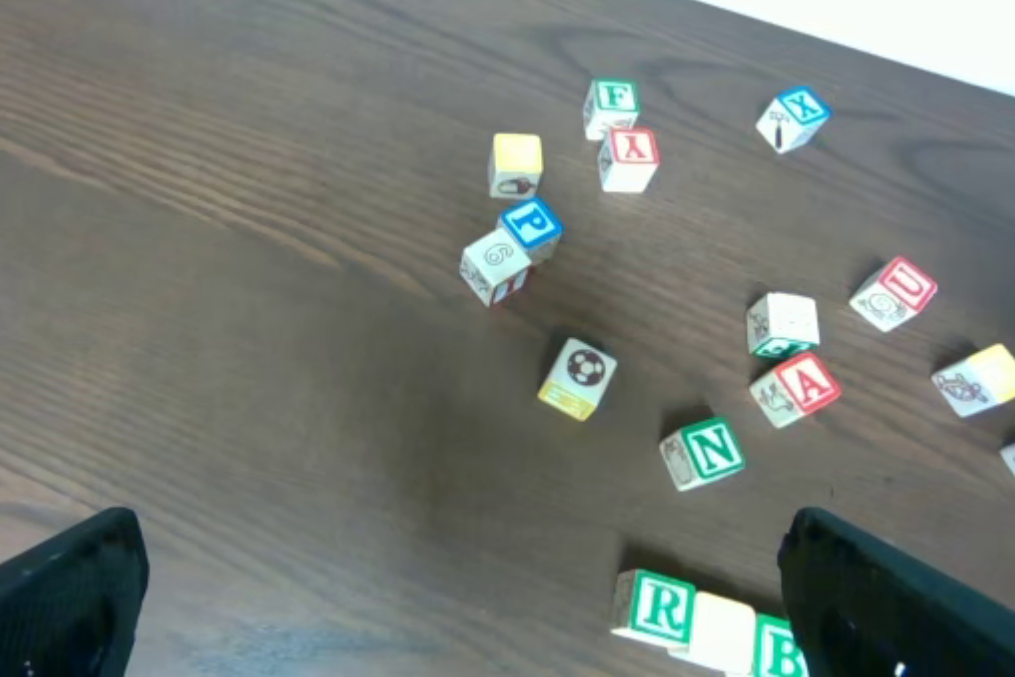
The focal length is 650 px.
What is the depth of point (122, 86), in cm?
45.2
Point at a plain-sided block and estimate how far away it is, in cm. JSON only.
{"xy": [780, 316], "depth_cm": 38.2}
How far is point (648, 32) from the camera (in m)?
0.521
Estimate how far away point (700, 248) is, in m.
0.435
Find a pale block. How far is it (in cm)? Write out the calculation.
Position in the image: (496, 264)
Edge pixels: (476, 242), (514, 291)
Span in pixels = √((514 - 476)² + (291 - 242)²) = 62 px
Physical span ≈ 3.7 cm
Depth = focal length × physical span / span in pixels = 650 × 3.7 / 62 = 38.8 cm
